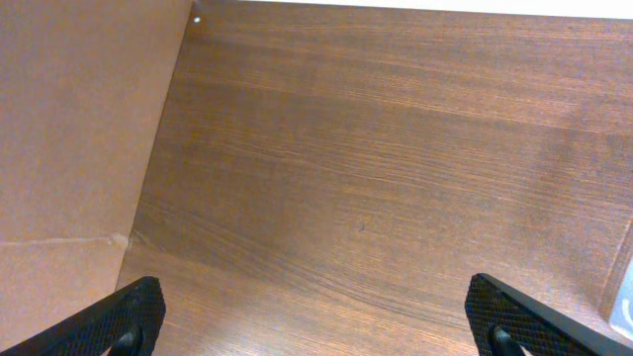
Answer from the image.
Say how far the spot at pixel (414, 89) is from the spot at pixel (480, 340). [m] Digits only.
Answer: 0.39
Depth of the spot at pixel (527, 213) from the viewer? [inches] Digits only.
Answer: 15
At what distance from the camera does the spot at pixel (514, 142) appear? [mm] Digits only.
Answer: 397
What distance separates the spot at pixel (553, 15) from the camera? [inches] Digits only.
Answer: 16
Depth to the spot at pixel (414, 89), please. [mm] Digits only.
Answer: 436
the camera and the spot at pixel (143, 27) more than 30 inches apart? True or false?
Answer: False.
